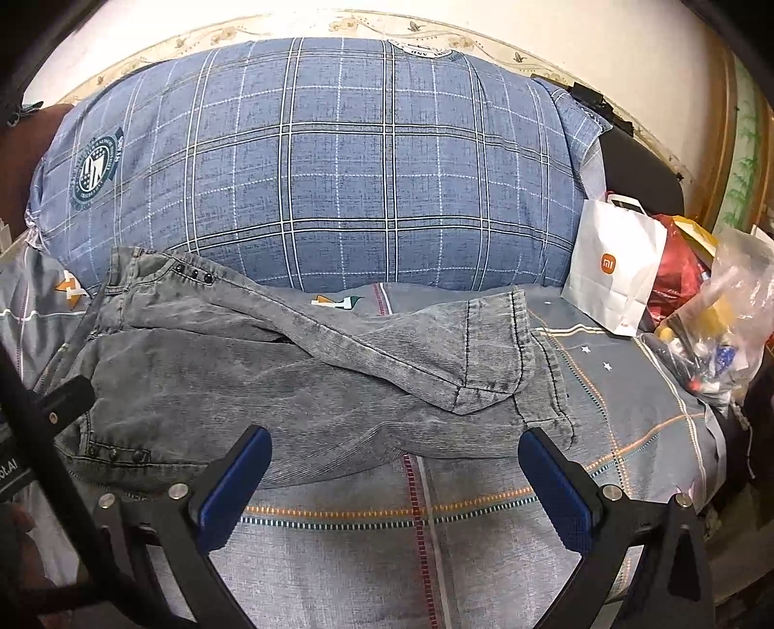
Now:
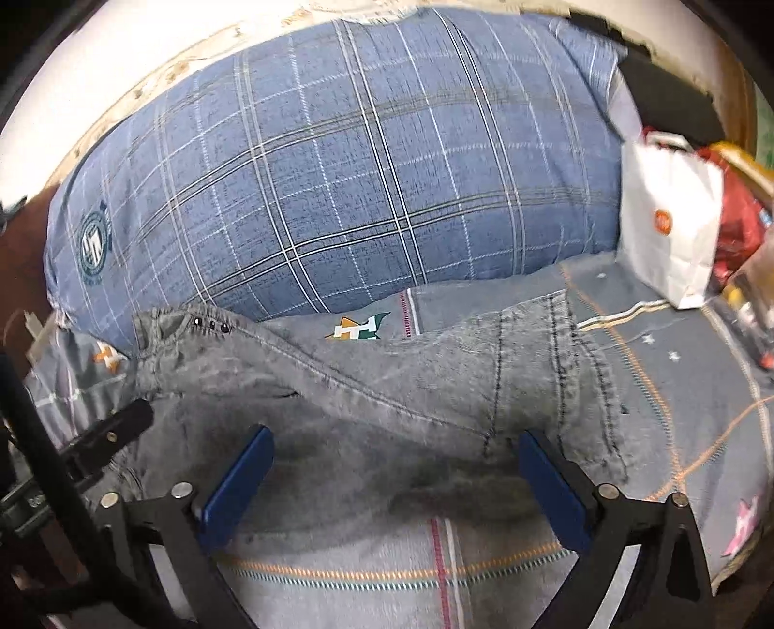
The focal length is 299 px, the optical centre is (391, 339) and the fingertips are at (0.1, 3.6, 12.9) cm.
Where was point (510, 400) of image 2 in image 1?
[479, 358]
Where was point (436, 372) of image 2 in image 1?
[417, 331]
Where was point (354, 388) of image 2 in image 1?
[344, 334]
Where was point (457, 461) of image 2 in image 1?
[431, 406]
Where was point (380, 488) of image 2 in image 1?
[357, 426]
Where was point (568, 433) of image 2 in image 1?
[522, 397]
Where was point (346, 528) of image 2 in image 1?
[320, 463]
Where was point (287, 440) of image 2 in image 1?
[265, 380]
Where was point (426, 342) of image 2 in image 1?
[402, 317]
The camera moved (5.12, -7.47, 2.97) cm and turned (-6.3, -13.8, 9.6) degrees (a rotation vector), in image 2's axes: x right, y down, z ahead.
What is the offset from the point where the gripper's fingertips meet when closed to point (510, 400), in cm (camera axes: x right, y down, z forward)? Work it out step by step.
Same point in image 1: (479, 358)
Lens distortion: small
With the camera's turn undone = (479, 358) rotated by (6.3, 13.8, -9.6) degrees = (564, 302)
Parallax in y = 302 - 400 = -98 px
Pixels from centre = 302 - 339 = -37 px
Depth = (focal length * move down - pixels from centre * move ahead) / parallax = (299 * (-7.47) - (-37) * 2.97) / (-98) = (-2233.53 - (-109.89)) / (-98) = -2123.64 / (-98) = 21.7 cm
Right of the camera: about 9.3 cm
Down from the camera: about 4.7 cm
Offset = (right, down, depth) - fingertips = (9.3, 4.7, 21.7) - (0.1, 3.6, 12.9) = (9.2, 1.1, 8.8) cm
Would the fingertips close on that exact spot? no
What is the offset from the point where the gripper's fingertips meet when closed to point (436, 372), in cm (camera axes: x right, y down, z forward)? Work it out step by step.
Same point in image 1: (417, 331)
Lens distortion: small
With the camera's turn undone = (417, 331) rotated by (6.3, 13.8, -9.6) degrees = (488, 286)
Parallax in y = 286 - 372 = -86 px
Pixels from centre = 286 - 339 = -53 px
Depth = (focal length * move down - pixels from centre * move ahead) / parallax = (299 * (-7.47) - (-53) * 2.97) / (-86) = (-2233.53 - (-157.41)) / (-86) = -2076.12 / (-86) = 24.1 cm
Right of the camera = (x - centre x) * depth / focal length = (436 - 391) * 24.1 / 299 = 3.6 cm
Down from the camera = (y - centre y) * depth / focal length = (372 - 339) * 24.1 / 299 = 2.7 cm
Offset = (right, down, depth) - fingertips = (3.6, 2.7, 24.1) - (0.1, 3.6, 12.9) = (3.5, -0.9, 11.2) cm
Would the fingertips close on that exact spot? no
